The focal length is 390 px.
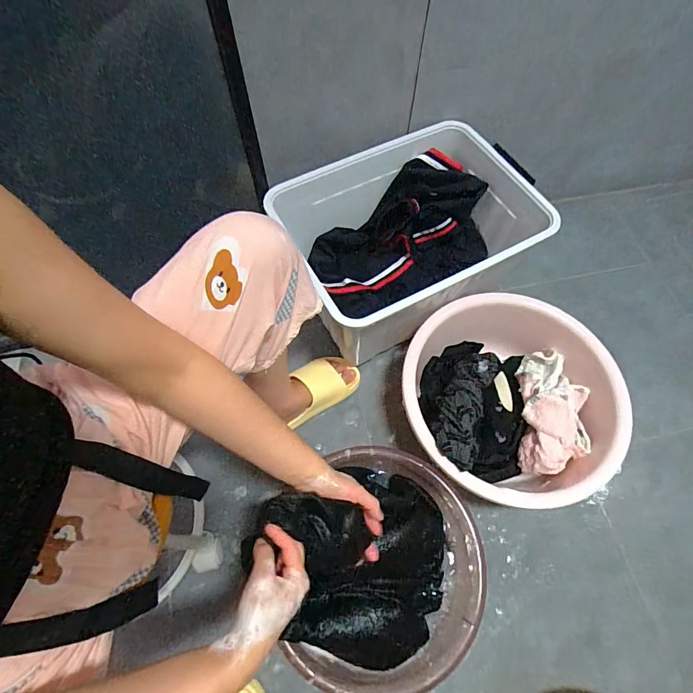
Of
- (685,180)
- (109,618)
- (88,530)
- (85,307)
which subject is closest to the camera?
(85,307)

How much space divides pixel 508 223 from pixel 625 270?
0.437 metres

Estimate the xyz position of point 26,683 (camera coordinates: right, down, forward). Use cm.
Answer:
(-28.4, 30.0, 34.4)

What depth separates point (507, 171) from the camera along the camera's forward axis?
710 millimetres

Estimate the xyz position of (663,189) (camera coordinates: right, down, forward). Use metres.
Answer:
(0.857, -0.424, 1.046)

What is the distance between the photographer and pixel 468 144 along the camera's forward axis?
727 mm

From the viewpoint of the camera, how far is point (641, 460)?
2.577 ft

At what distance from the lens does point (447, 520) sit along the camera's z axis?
65.7 cm

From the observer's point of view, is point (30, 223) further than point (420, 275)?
No

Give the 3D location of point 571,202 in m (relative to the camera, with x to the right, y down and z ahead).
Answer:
(0.610, -0.392, 1.049)

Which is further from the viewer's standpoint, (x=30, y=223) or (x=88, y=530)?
(x=88, y=530)

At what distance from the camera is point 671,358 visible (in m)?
0.884

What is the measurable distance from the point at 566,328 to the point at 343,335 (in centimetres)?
42.6

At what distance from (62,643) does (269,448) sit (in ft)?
0.854

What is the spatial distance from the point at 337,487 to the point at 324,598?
0.209m

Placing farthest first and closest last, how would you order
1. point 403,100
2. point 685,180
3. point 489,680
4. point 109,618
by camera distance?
point 685,180
point 403,100
point 489,680
point 109,618

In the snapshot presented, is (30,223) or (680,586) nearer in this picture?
(30,223)

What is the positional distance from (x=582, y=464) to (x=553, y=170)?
759 mm

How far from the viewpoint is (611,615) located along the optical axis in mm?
651

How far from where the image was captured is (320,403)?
0.788 metres

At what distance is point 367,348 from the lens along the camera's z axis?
82.6cm

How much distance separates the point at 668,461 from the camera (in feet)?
2.589

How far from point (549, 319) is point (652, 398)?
0.350 meters
